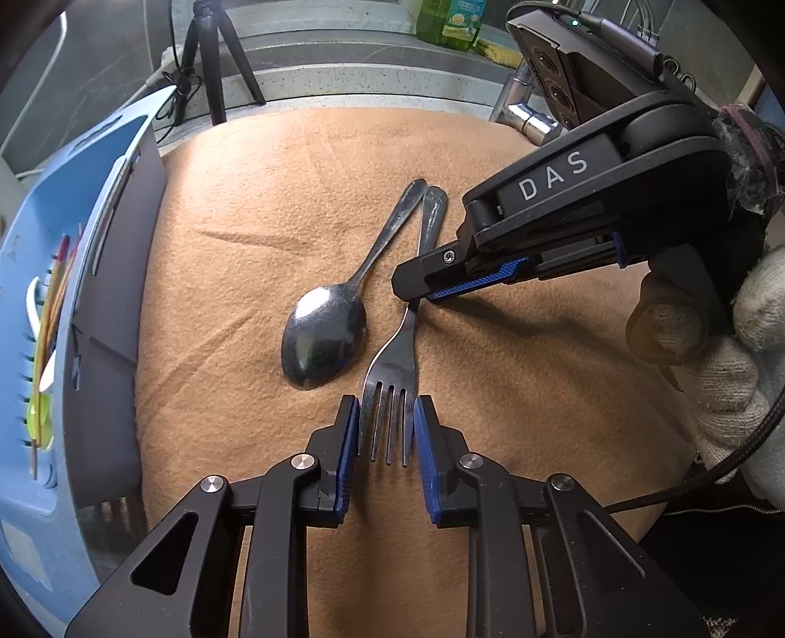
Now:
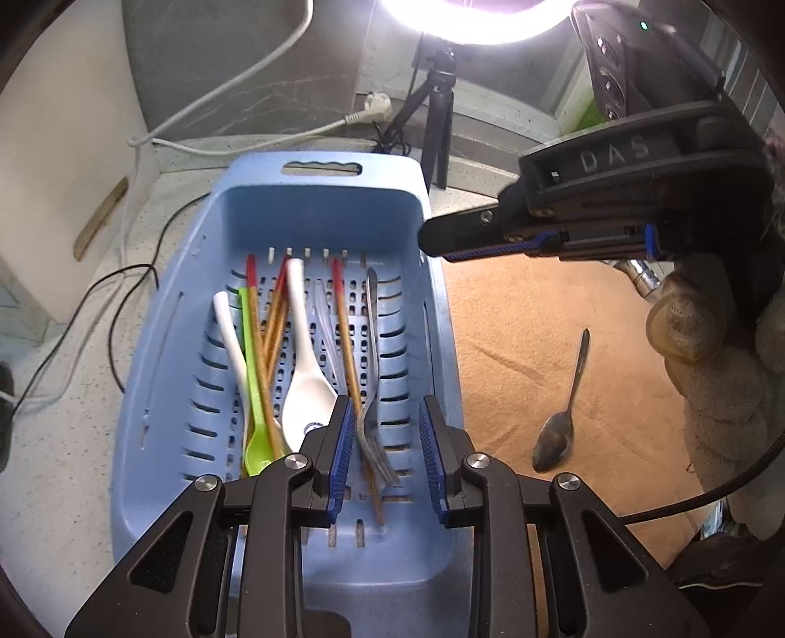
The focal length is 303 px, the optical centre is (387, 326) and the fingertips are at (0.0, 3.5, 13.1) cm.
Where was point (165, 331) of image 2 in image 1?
out of view
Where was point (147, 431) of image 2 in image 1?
out of view
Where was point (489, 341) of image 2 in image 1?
[222, 221]
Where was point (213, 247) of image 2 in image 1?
[30, 241]
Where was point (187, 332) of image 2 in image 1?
[9, 321]
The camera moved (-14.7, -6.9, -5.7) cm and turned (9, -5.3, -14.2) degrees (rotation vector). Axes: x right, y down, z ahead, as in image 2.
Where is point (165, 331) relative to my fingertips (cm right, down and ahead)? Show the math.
In image 1: out of view, so can't triangulate
Depth by eye ~ 14.9 cm
Right of the camera ~ -13.6 cm
Down from the camera ~ 0.3 cm
Offset = (right, down, depth) - fingertips = (-13.6, 0.3, 14.9) - (0.0, 3.5, 13.1) = (-13.6, -3.2, 1.8) cm
Would closing now pinch that exact spot? no
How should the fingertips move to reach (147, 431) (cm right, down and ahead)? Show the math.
In image 1: out of view, so can't triangulate
Depth by eye ~ 12.3 cm
Right of the camera ~ -13.5 cm
Down from the camera ~ 5.9 cm
Offset = (right, down, depth) - fingertips = (-13.5, 5.9, 12.3) - (0.0, 3.5, 13.1) = (-13.5, 2.4, -0.8) cm
Would closing now pinch that exact spot? no
